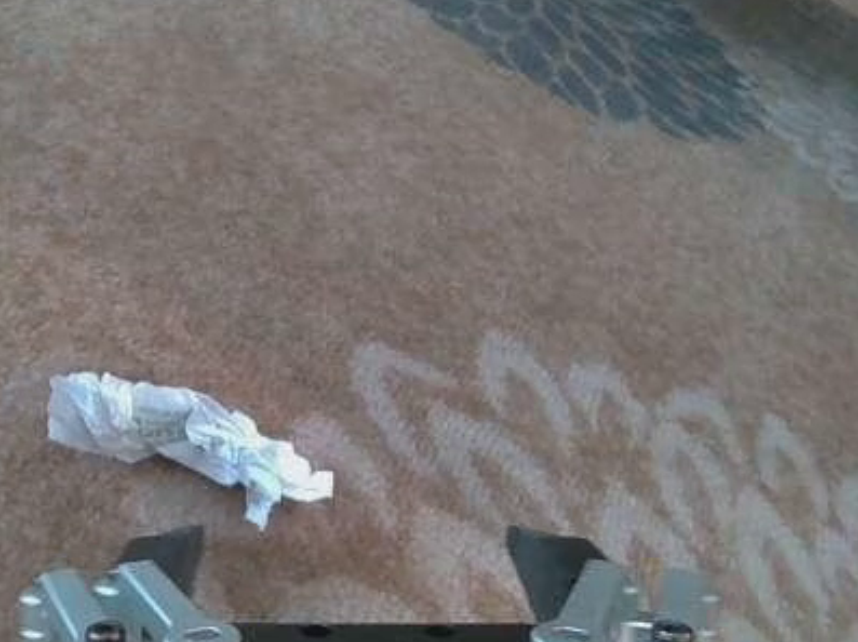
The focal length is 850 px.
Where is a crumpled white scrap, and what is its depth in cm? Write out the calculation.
Position in the image: (186, 433)
Opposite edges: (50, 385), (323, 498)
Size in the image = sqrt((323 - 50)**2 + (498 - 385)**2) = 295 px
Real size ~ 7.6 cm
Distance from the camera = focal length * real size / size in the image = 850 * 7.6 / 295 = 21.9 cm
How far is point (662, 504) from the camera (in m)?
0.304
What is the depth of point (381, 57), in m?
0.453
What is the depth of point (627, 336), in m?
0.367
